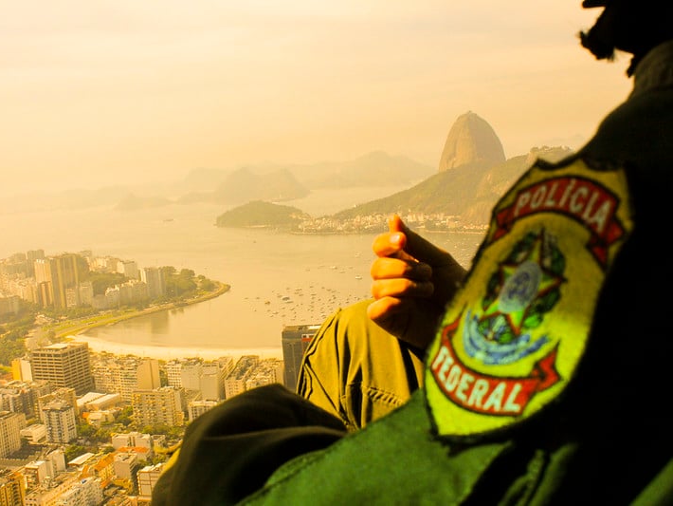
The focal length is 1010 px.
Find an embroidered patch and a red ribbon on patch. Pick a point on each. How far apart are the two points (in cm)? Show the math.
Embroidered patch: pixel (527, 298), depth ≈ 41.3 cm
Red ribbon on patch: pixel (569, 205), depth ≈ 41.2 cm
Offset across the image ≈ 4.2 cm
Depth offset = 41.3 - 41.2 = 0.1 cm
Total distance = sqrt(offset across the image^2 + depth offset^2) = sqrt(4.2^2 + 0.1^2) = 4.2 cm
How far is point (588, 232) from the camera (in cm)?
40.7
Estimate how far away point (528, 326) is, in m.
0.41
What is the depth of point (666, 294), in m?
0.41
